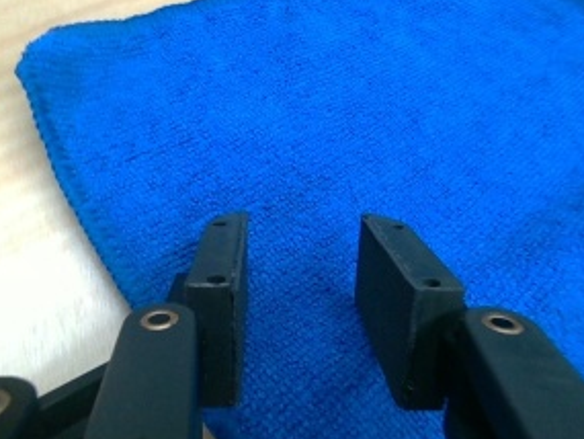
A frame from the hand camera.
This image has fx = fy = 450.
Relative to the camera, the cloth at pixel (400, 142) sits at a depth of 14.4 cm.
Of the surface at (449, 370) and the surface at (556, 62), the lower depth value goes to the surface at (449, 370).
From the cloth at pixel (400, 142) to the surface at (556, 62) it is 10.3 cm.
Of the surface at (253, 314) and the surface at (179, 337), the more remote from the camera is the surface at (253, 314).
Measured in 3D, the distance from the surface at (449, 370) to the surface at (74, 267) is 8.5 cm.
The camera sees the surface at (74, 267) at a depth of 10.4 cm.
